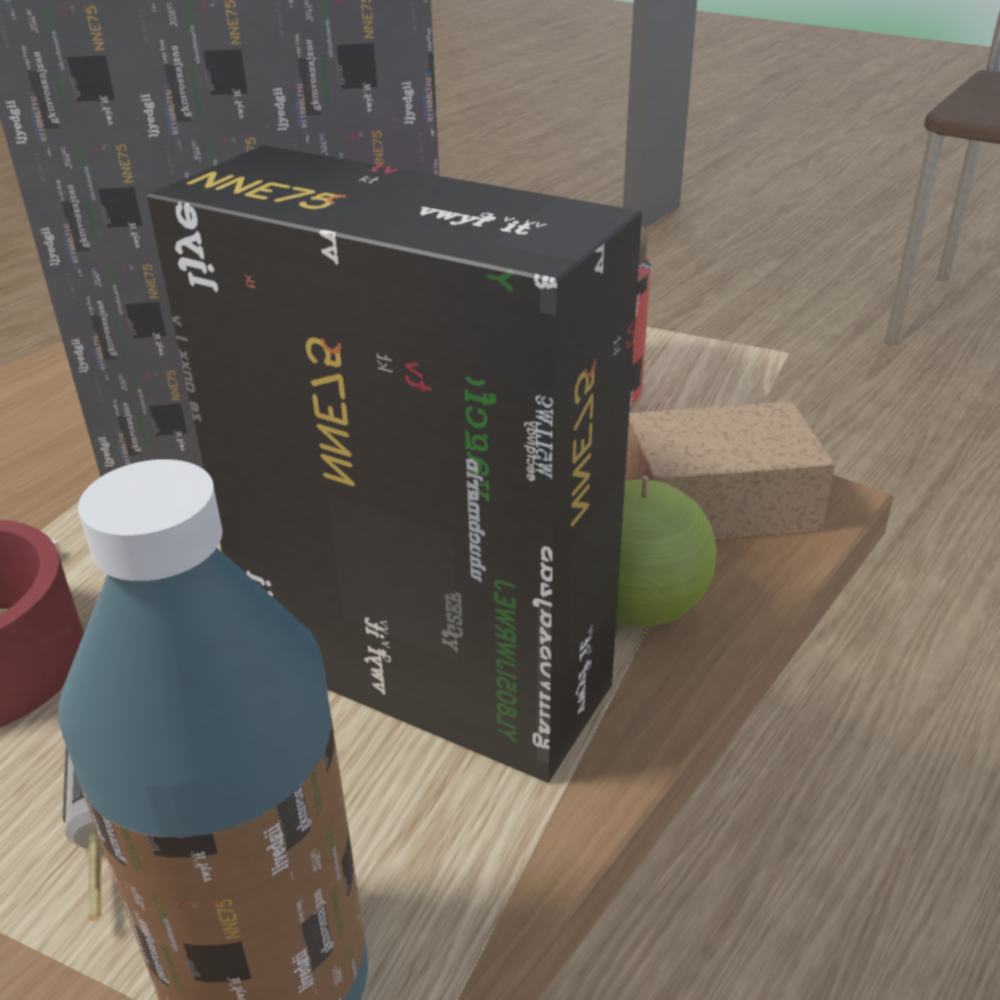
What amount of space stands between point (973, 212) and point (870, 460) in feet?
4.33

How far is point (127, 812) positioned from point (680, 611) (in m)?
0.28

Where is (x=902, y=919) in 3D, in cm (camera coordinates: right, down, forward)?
(42.9, 44.7, 114.0)

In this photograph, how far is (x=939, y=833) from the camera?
1.23m

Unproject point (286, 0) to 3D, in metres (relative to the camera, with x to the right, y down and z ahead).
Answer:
(-0.087, -0.203, 0.435)

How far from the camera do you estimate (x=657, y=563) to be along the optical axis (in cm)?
45.9

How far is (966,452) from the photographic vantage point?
187.7cm

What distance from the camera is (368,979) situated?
14.12 inches

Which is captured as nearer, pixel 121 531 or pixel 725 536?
pixel 121 531

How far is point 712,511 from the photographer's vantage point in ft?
1.77

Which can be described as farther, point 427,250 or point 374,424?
point 374,424

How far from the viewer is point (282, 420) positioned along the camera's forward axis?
1.277 ft

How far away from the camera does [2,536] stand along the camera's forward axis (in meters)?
0.49

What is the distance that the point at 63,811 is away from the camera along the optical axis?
39.9cm

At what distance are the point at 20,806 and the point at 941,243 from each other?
105.38 inches

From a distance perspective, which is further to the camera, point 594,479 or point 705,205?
point 705,205

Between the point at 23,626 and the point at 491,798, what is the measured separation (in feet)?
0.67
